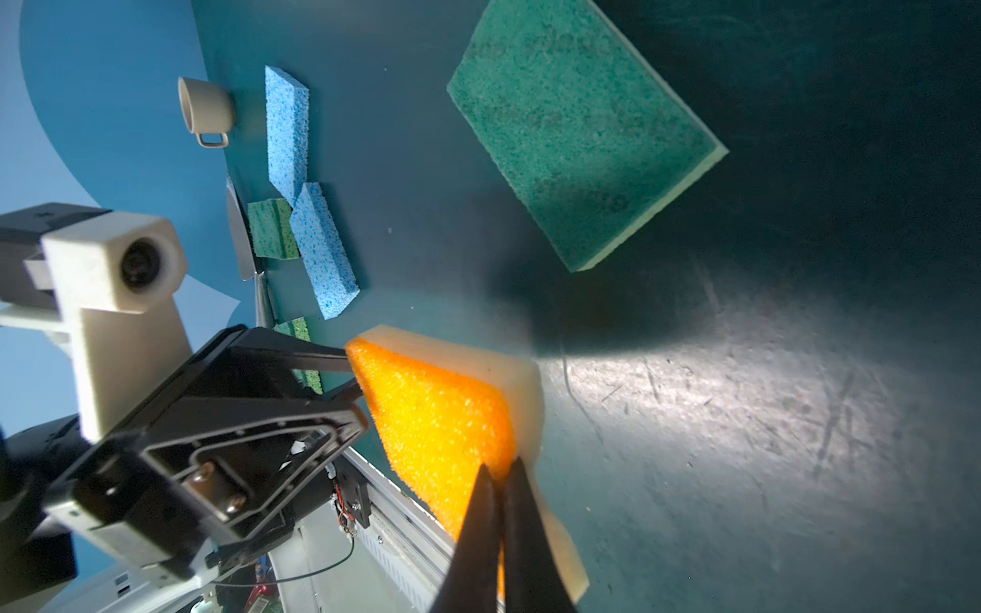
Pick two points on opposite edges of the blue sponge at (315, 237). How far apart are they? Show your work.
Actual size: about 12.6 cm
Opposite edges: (299, 193), (343, 309)
Size in the image = sqrt((343 - 299)^2 + (309 - 193)^2) = 124 px
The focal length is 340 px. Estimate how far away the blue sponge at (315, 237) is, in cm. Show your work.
Depth = focal length * actual size / size in the image = 340 * 12.6 / 124 = 34.5 cm
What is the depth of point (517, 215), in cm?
19.5
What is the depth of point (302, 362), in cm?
17.6
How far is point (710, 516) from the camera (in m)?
0.15
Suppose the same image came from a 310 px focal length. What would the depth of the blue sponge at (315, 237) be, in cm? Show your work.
Depth = focal length * actual size / size in the image = 310 * 12.6 / 124 = 31.5 cm
